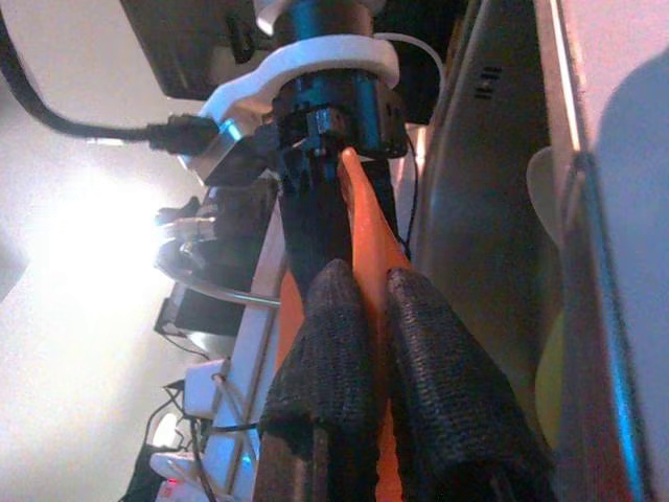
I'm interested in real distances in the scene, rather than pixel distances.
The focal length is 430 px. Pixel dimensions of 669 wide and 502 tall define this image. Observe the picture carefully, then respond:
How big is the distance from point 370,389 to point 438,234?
545 millimetres

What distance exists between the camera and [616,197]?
0.14 meters

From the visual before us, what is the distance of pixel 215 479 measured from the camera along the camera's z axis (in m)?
0.53

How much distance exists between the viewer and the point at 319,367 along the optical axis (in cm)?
6.4

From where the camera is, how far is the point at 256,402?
57.1 centimetres

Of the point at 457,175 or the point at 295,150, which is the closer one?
the point at 295,150

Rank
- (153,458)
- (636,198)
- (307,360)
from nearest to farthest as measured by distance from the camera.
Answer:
(307,360) < (636,198) < (153,458)

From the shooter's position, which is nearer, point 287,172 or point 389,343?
point 389,343

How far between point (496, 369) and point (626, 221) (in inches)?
3.94

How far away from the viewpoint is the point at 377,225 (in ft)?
0.35

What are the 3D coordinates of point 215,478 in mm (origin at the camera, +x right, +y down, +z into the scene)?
(-153, 285, 533)

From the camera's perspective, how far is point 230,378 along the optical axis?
1.946 feet

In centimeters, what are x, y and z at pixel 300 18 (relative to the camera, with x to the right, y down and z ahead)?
(-1.4, -8.8, 15.8)

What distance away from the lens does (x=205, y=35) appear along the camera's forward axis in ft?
1.78

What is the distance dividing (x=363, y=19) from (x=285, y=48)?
33 mm

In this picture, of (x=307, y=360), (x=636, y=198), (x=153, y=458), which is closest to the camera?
(x=307, y=360)

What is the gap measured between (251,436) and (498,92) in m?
0.52

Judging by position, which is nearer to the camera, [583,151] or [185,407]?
[583,151]

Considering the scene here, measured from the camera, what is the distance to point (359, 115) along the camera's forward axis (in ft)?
0.51

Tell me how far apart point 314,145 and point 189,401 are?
0.53 meters

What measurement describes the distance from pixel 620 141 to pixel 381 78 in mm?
90

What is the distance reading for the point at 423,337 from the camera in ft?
0.22

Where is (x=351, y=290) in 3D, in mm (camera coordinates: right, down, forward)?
(3, 7, 82)
